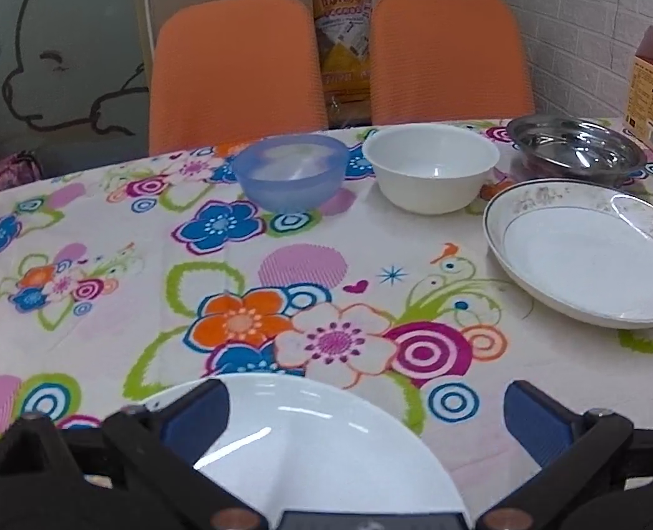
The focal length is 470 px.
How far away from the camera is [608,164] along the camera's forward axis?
0.396m

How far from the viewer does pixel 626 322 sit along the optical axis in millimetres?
227

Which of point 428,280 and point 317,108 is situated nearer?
point 428,280

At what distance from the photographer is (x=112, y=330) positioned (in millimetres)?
295

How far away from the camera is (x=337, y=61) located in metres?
1.190

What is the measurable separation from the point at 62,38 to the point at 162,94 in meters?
0.729

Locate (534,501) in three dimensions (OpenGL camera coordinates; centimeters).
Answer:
(3.2, -3.8, -6.1)

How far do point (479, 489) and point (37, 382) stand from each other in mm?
274

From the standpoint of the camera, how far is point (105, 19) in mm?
1193

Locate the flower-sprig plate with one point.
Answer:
(597, 258)

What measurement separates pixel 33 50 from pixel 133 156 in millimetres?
538

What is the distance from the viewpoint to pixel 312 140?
16.64 inches

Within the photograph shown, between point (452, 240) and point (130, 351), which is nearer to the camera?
point (130, 351)

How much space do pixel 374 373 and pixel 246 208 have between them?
0.705 ft

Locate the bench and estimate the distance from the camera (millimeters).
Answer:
[298, 257], 345 millimeters

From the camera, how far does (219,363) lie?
26.7 centimetres

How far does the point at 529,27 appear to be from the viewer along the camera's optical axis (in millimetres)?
1080

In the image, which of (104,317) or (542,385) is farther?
(104,317)

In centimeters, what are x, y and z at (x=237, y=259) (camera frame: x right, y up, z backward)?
(-6.7, 0.5, -34.9)
